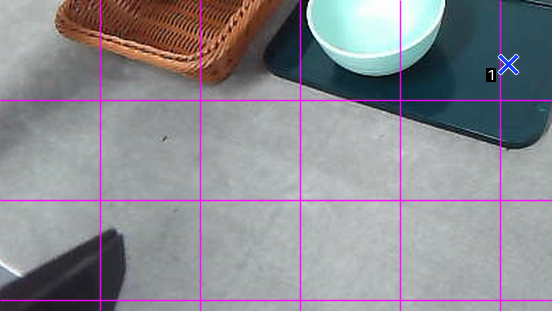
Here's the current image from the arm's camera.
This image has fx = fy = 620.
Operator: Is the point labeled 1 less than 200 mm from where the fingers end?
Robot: No
